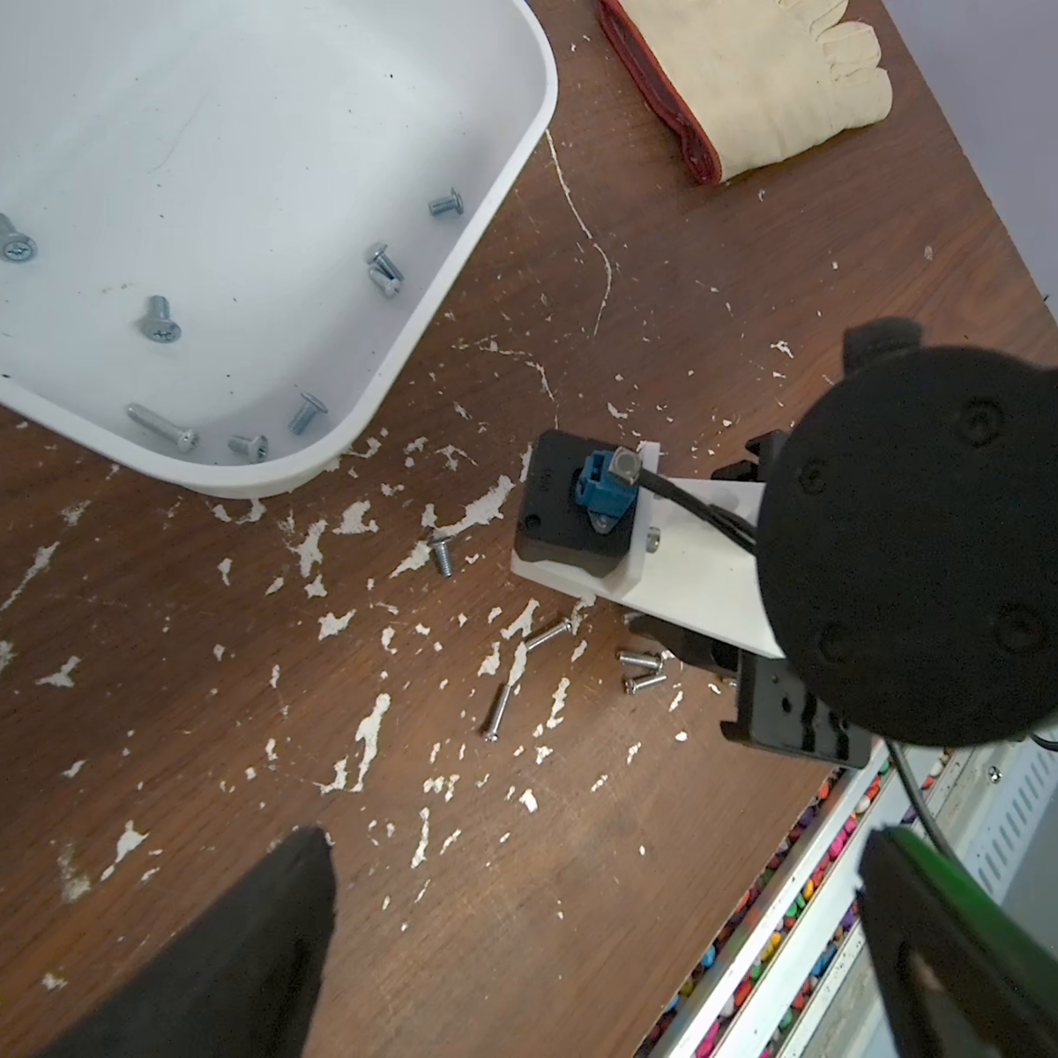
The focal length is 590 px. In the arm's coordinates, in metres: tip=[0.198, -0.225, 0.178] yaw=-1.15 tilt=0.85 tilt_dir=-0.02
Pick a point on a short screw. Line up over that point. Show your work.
Short screw: at (139, 413)
Going straight down, the gripper lands at: (411, 767)
Error right in the image ≈ -0.109 m
Error up in the image ≈ 0.120 m
Image right, in the arm's axes = (cos(yaw), sin(yaw)) = (cos(-1.15), sin(-1.15)) = (0.408, -0.913)
Image up, in the arm's axes = (-sin(yaw), cos(yaw)) = (0.913, 0.408)
Move = error right × image right + error up × image up = -0.109 × (0.408, -0.913) + 0.120 × (0.913, 0.408) = (0.065, 0.148) m
New position = tip + move = (0.198, -0.225) + (0.065, 0.148) = (0.263, -0.077) m
Length of the move = √(0.065² + 0.148²) = 0.162 m
Already lined up (within 0.02 m)? 0.162 ≥ 0.02, so no
